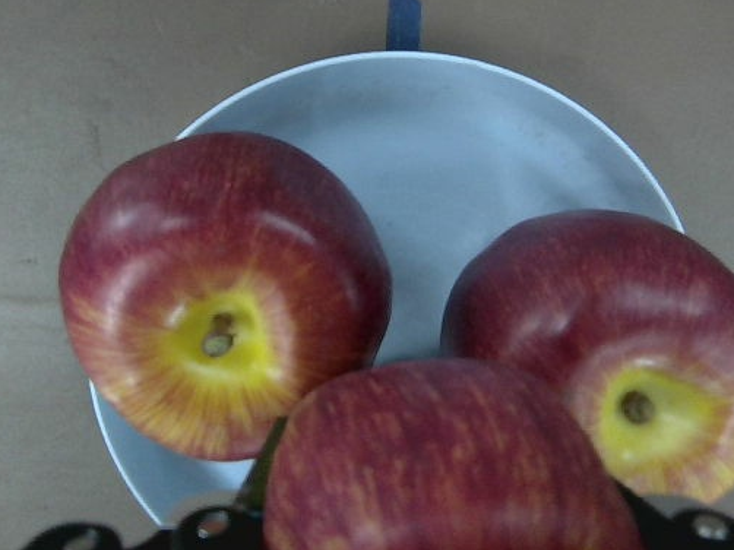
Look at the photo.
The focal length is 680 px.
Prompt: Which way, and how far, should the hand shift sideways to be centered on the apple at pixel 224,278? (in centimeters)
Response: left: 4 centimeters

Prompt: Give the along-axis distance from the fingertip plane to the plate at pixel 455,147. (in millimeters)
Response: 48 millimeters

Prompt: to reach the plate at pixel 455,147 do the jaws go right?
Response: yes

